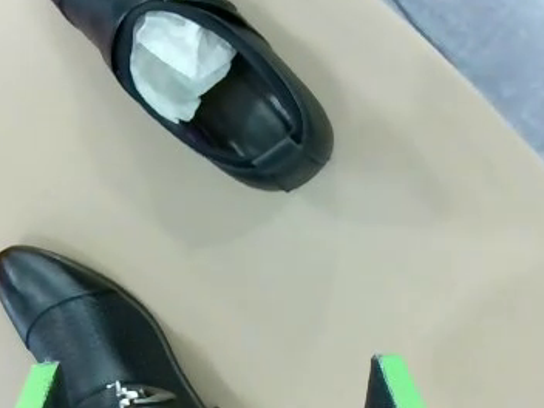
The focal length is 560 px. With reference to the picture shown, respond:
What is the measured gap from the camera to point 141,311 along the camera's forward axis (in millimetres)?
404

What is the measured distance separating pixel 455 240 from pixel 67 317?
27.4 cm

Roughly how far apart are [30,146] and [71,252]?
0.092 meters

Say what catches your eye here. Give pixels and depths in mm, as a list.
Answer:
- tan tabletop (396, 249): 372 mm

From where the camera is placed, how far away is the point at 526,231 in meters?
0.354

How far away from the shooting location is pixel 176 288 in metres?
0.405

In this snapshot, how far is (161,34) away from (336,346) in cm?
24.0

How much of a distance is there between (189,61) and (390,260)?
18.5 centimetres

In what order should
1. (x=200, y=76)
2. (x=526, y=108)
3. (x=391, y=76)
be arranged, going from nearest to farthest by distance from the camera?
(x=200, y=76), (x=391, y=76), (x=526, y=108)

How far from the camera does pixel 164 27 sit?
0.957 ft

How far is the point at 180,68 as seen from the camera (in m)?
0.310

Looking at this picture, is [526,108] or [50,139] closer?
[50,139]

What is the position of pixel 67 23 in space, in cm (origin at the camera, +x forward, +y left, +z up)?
(39.6, 15.5, 14.0)

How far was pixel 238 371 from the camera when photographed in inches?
15.87

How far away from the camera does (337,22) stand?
362 millimetres

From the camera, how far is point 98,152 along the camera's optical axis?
40.4cm

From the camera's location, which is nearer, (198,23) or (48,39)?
(198,23)

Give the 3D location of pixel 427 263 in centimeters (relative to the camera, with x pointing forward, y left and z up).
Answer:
(37.0, -10.6, -4.0)
